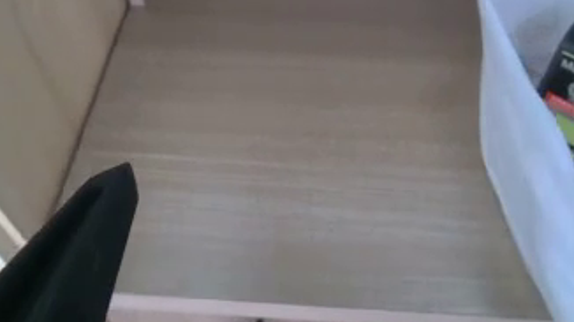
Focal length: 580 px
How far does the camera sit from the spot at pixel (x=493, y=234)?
approx. 0.442m
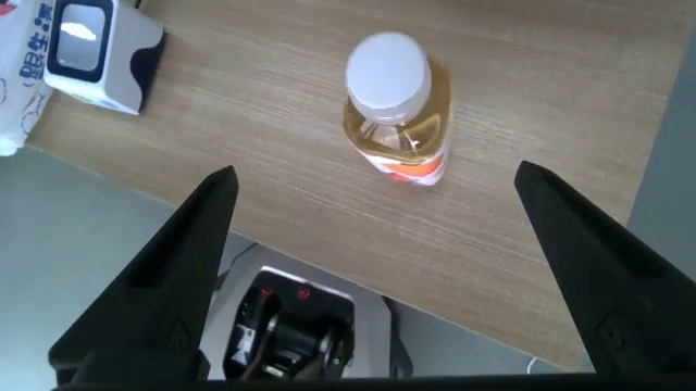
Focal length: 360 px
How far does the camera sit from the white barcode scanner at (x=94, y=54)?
approx. 0.360m
